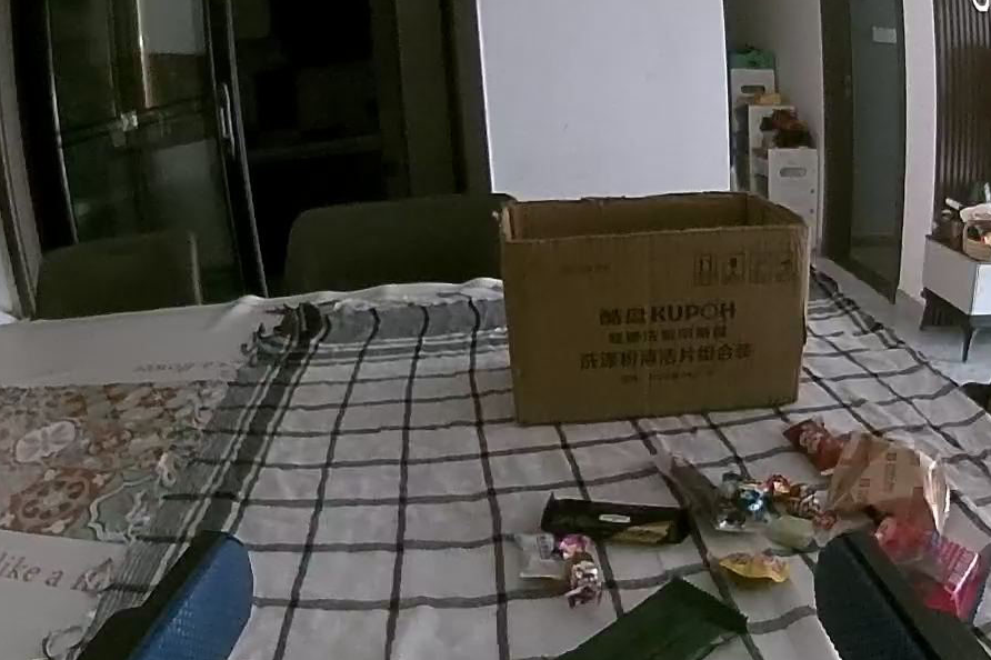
Standing equally far from each, which of the cardboard box near [637, 306] or the dark green packet near [673, 627] would call for the longer focal length to fill the shot?
the dark green packet
Swinging the camera to the right, is the dark green packet near [673, 627] lost from view later or earlier than the middle of the current shot?
later
